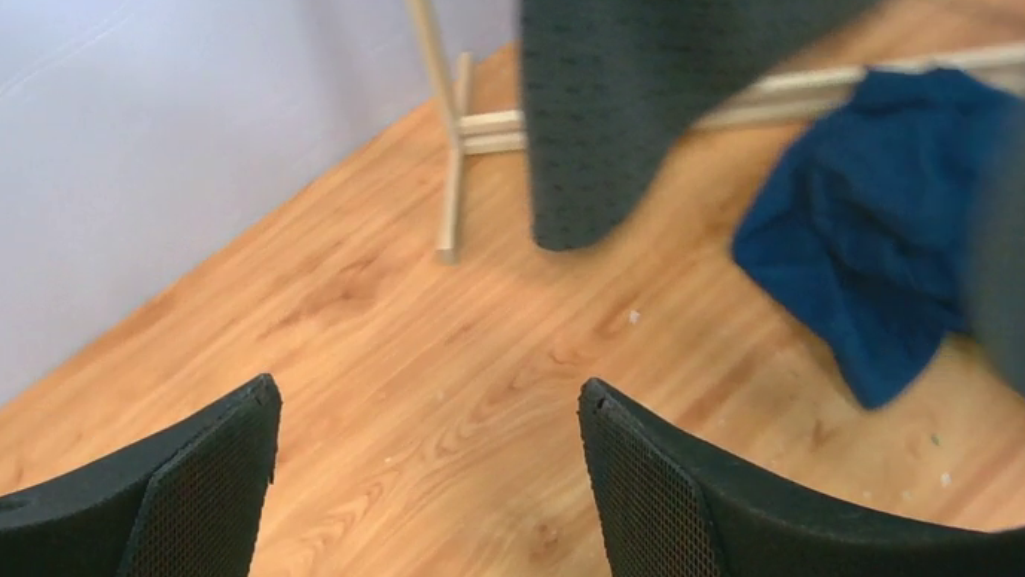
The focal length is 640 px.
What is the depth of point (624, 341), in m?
0.50
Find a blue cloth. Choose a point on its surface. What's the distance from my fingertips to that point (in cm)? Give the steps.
Where the fingertips would meet: pixel (425, 382), depth ≈ 14.9 cm
Blue cloth: pixel (851, 235), depth ≈ 46.8 cm
Forward = object depth - fingertip depth = 46.8 - 14.9 = 31.9 cm
Right of the fingertips ≈ 31.2 cm
Down from the fingertips ≈ -6.8 cm
Straight-line distance = √(forward² + right² + down²) = √(31.9² + 31.2² + (-6.8)²) = 45.1 cm
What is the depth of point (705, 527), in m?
0.08
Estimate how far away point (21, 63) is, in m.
0.46
